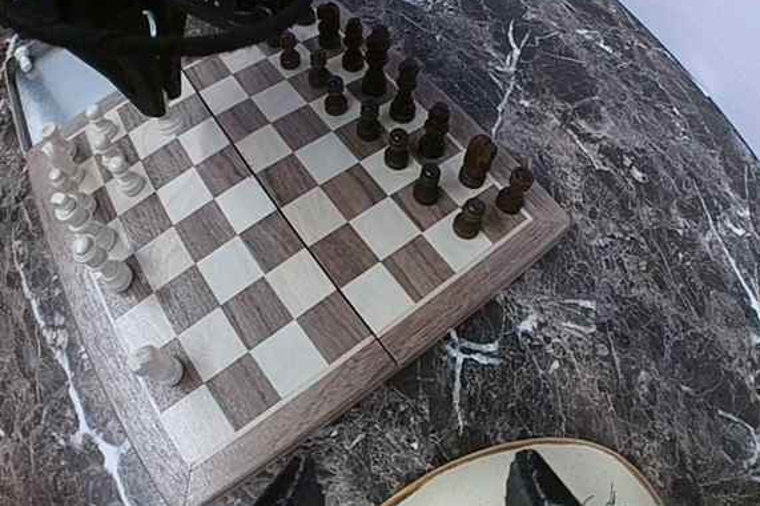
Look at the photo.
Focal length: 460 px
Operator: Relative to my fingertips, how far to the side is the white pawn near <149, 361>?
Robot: Maybe 13.2 cm to the left.
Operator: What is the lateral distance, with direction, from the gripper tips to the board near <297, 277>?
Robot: 6.4 cm to the left or so.
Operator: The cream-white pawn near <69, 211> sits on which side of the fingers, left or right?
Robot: Looks like left.
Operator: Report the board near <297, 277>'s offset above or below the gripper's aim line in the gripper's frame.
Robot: Move 3.5 cm down.
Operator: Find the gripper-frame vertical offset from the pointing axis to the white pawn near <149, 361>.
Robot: The gripper should go 5.1 cm down.
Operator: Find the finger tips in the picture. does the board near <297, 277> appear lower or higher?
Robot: The board near <297, 277> is higher in the picture.
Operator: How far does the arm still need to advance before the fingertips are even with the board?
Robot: About 14.8 cm.
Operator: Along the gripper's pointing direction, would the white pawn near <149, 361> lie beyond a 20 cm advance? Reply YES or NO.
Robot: NO
